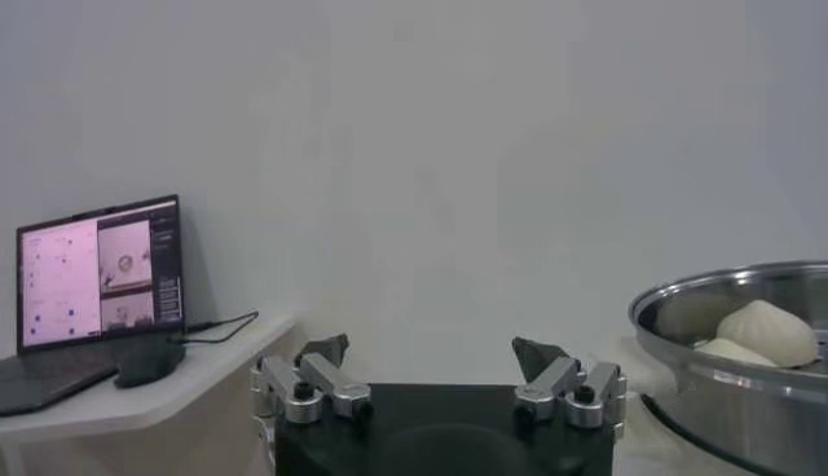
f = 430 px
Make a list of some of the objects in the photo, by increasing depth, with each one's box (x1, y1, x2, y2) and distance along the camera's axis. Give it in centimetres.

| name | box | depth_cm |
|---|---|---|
| silver metal steamer pot | [629, 261, 828, 476] | 26.2 |
| white steamed bun | [696, 338, 776, 367] | 34.4 |
| white steamed bun | [717, 300, 818, 367] | 39.6 |
| black computer mouse | [114, 343, 186, 388] | 52.7 |
| black laptop | [0, 195, 184, 415] | 77.5 |

